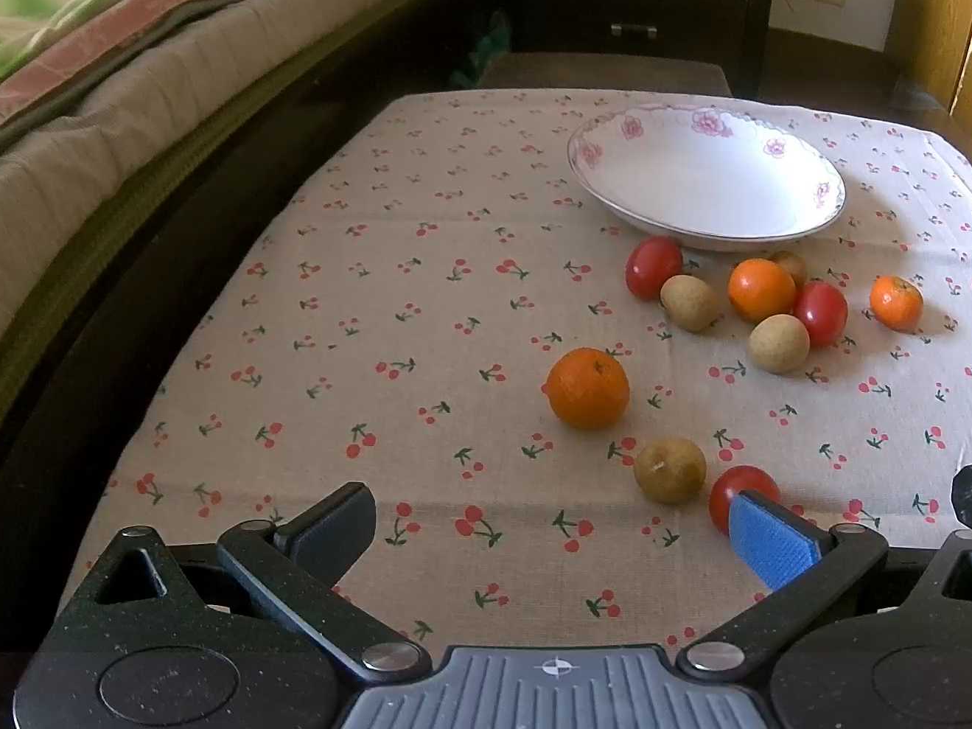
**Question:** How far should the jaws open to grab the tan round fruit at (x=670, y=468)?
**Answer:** The true width of the tan round fruit at (x=670, y=468) is 27 mm.

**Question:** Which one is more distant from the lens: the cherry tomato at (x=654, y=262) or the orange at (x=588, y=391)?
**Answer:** Out of the cherry tomato at (x=654, y=262) and the orange at (x=588, y=391), the one further from the camera is the cherry tomato.

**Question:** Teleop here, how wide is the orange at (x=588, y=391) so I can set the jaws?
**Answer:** A grasp on the orange at (x=588, y=391) requires a jaw opening of about 35 mm.

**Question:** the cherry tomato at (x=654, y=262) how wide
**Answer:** From the image, the width of the cherry tomato at (x=654, y=262) is estimated at 23 mm.

